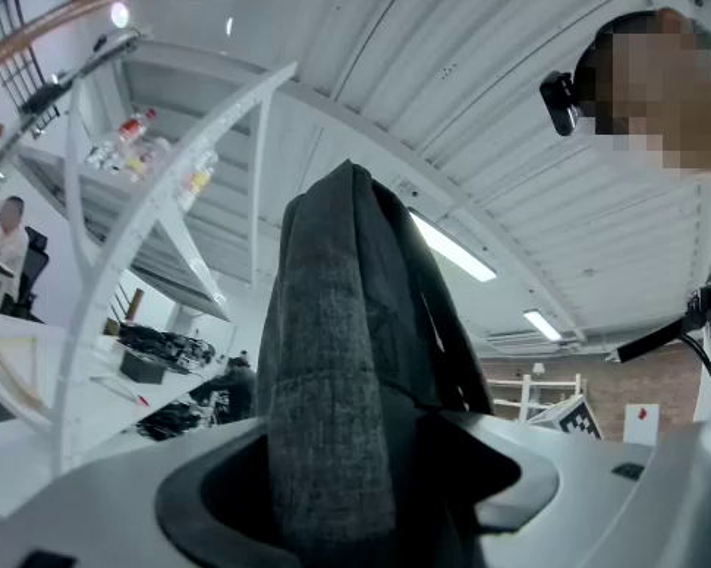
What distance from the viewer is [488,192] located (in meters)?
1.628

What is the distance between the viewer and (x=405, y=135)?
1.441 meters

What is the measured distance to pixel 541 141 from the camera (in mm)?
1083

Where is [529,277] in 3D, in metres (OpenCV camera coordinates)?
(1.961, -0.123, 2.111)

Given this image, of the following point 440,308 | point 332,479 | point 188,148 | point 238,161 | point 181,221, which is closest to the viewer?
point 332,479

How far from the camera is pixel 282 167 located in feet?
6.136

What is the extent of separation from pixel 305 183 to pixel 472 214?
150.6cm

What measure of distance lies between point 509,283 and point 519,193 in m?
1.269

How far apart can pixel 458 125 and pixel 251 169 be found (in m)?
1.337

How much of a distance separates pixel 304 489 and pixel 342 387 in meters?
0.039

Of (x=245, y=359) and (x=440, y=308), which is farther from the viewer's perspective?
(x=245, y=359)

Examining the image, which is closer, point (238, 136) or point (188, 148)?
point (188, 148)

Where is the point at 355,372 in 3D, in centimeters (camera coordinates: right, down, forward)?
(0.0, 3.3, 7.8)

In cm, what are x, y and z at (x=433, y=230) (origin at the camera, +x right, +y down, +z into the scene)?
(65.7, -46.7, 182.4)

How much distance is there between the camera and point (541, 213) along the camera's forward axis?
5.104ft

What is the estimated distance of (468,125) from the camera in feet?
4.041

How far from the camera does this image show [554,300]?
7.345 feet

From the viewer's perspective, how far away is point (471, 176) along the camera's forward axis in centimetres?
156.0

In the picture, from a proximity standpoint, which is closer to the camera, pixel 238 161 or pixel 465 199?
pixel 238 161

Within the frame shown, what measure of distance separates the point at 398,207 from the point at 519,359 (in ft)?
16.890

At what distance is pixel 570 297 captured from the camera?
91.33 inches

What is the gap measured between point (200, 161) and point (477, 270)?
93.03 inches

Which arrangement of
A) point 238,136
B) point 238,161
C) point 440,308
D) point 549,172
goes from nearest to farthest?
point 440,308, point 238,136, point 238,161, point 549,172
